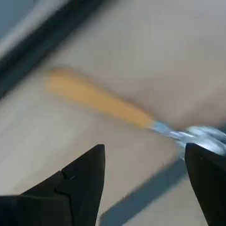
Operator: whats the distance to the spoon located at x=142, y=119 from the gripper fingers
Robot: 69 mm
